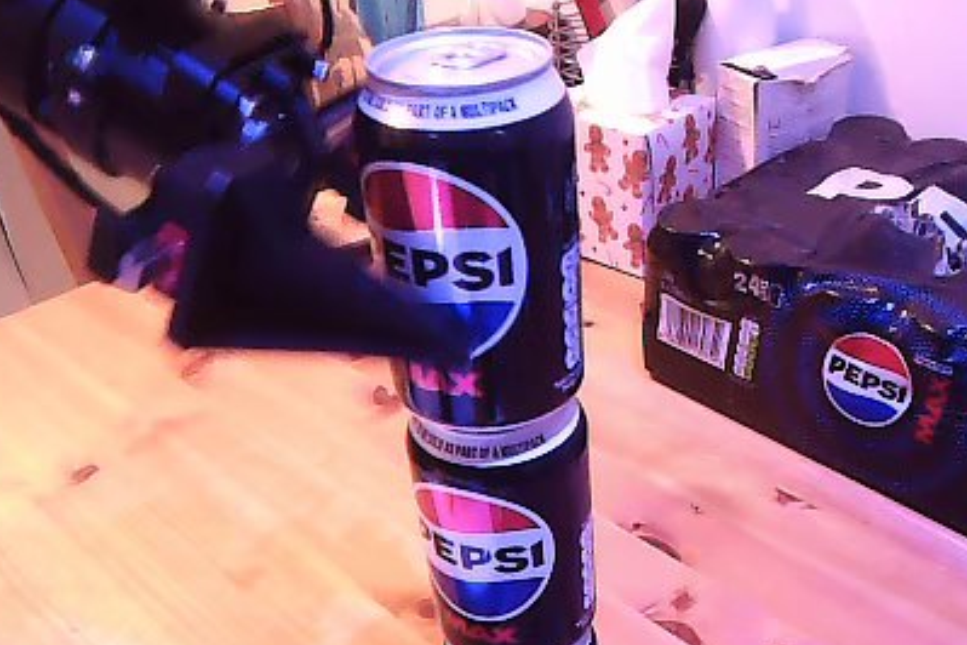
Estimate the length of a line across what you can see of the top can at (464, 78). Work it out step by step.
Actual span ≈ 5.1 cm
Opposite edges: (369, 78), (558, 78)
Span in the image = 558 - 369 = 189 px
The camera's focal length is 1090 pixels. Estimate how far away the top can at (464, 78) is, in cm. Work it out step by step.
Distance from the camera = focal length × actual span / span in the image = 1090 × 5.1 / 189 = 29.4 cm
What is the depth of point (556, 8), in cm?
96.5
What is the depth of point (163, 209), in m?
0.29
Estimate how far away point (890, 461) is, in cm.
65.5
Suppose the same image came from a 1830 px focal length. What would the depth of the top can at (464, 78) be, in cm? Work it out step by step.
Distance from the camera = focal length × actual span / span in the image = 1830 × 5.1 / 189 = 49.4 cm
